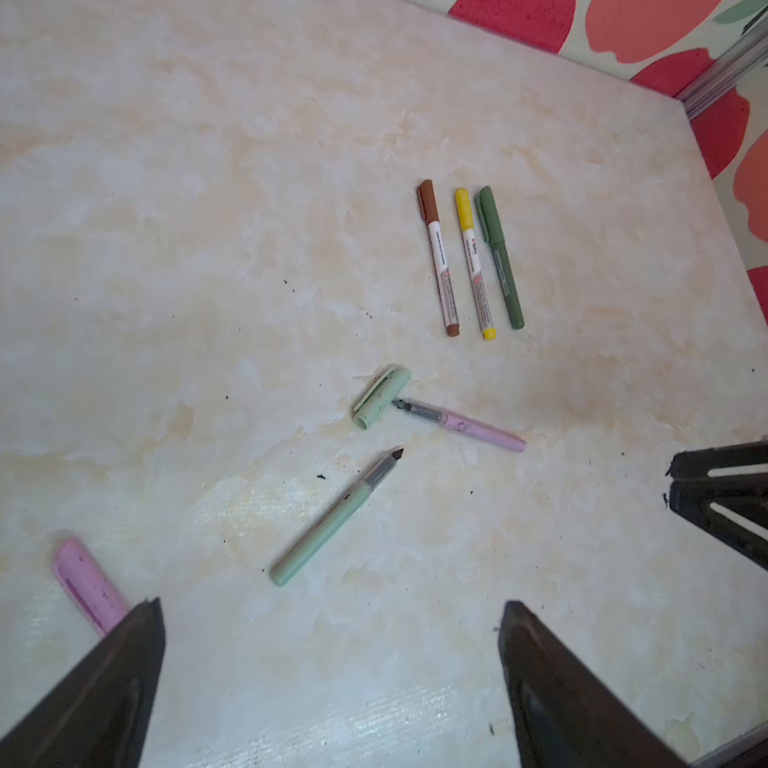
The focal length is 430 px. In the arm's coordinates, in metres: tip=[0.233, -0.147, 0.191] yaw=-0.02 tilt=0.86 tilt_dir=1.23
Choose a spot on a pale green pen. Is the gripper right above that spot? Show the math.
Pale green pen: pixel (316, 537)
Going straight down, the gripper lands at: (221, 568)
Error right in the picture ≈ 0.058 m
Error up in the picture ≈ 0.016 m
Picture right, in the arm's axes = (cos(yaw), sin(yaw)) = (cos(-0.02), sin(-0.02)) = (1.000, -0.020)
Picture up, in the arm's axes = (-sin(yaw), cos(yaw)) = (0.020, 1.000)
Move = error right * picture right + error up * picture up = 0.058 * (1.000, -0.020) + 0.016 * (0.020, 1.000) = (0.058, 0.015) m
Target = tip + move = (0.233, -0.147) + (0.058, 0.015) = (0.291, -0.132) m
Distance to move = sqrt(0.058^2 + 0.015^2) = 0.060 m
Lined up (within 0.02 m)? 0.060 >= 0.02, so no
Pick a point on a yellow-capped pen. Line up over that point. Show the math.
Yellow-capped pen: pixel (461, 193)
Going straight down, the gripper lands at: (221, 568)
Error right in the picture ≈ 0.200 m
Error up in the picture ≈ 0.303 m
Picture right, in the arm's axes = (cos(yaw), sin(yaw)) = (cos(-0.02), sin(-0.02)) = (1.000, -0.020)
Picture up, in the arm's axes = (-sin(yaw), cos(yaw)) = (0.020, 1.000)
Move = error right * picture right + error up * picture up = 0.200 * (1.000, -0.020) + 0.303 * (0.020, 1.000) = (0.206, 0.299) m
Target = tip + move = (0.233, -0.147) + (0.206, 0.299) = (0.439, 0.152) m
Distance to move = sqrt(0.206^2 + 0.299^2) = 0.363 m
Lined up to begin with (within 0.02 m)? 0.363 >= 0.02, so no
